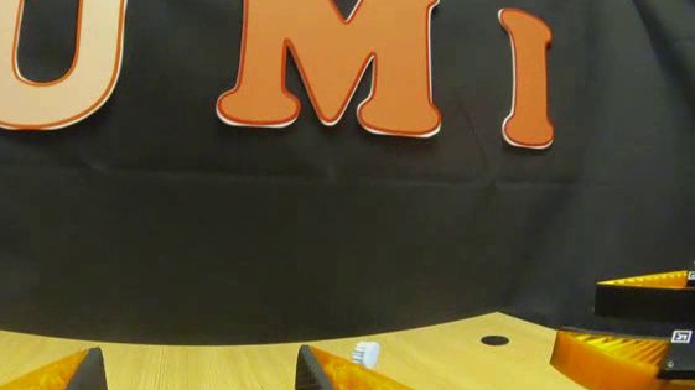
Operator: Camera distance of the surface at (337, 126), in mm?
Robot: 607 millimeters
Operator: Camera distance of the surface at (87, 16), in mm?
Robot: 419 millimeters
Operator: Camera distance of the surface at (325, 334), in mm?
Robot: 674 millimeters
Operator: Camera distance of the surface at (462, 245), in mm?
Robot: 735 millimeters
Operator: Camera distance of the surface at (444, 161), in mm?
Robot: 692 millimeters
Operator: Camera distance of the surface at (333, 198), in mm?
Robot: 627 millimeters
